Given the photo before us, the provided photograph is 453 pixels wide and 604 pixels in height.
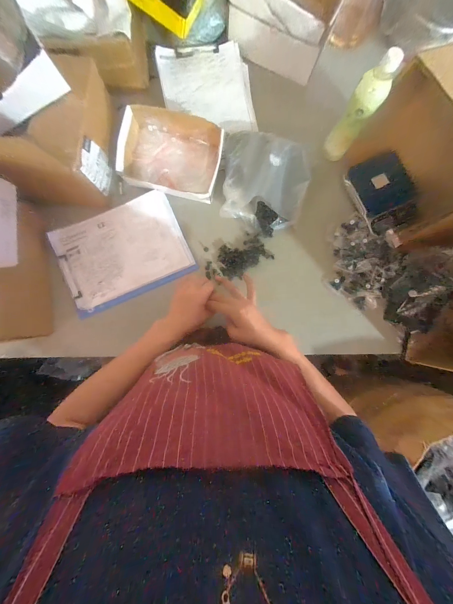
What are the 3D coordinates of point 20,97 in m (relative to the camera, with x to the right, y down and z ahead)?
(-0.372, -0.370, 0.382)

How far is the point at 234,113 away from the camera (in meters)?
0.571

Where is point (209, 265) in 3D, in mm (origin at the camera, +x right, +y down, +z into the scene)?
(-43, -93, 537)

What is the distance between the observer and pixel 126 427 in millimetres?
201

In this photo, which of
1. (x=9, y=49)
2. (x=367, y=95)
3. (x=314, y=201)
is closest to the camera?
(x=9, y=49)

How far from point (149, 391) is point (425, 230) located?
26.70 inches

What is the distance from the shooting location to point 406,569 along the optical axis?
145 millimetres

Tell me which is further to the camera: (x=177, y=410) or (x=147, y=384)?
(x=147, y=384)

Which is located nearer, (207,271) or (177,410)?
(177,410)

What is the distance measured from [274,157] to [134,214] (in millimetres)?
372

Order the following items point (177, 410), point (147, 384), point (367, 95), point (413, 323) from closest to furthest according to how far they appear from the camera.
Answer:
1. point (177, 410)
2. point (147, 384)
3. point (367, 95)
4. point (413, 323)

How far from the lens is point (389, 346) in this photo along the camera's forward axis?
1.800ft

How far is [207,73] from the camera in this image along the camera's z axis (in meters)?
0.568

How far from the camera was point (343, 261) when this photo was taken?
1.774ft

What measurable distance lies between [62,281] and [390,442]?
847 mm

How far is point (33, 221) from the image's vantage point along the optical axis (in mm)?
482

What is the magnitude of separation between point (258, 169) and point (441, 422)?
69.7 centimetres

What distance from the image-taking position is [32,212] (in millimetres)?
479

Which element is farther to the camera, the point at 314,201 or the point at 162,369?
the point at 314,201

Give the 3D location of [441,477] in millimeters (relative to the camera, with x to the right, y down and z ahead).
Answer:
(469, 383, 461)

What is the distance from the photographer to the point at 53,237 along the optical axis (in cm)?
50.9

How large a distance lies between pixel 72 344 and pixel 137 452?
0.465 metres
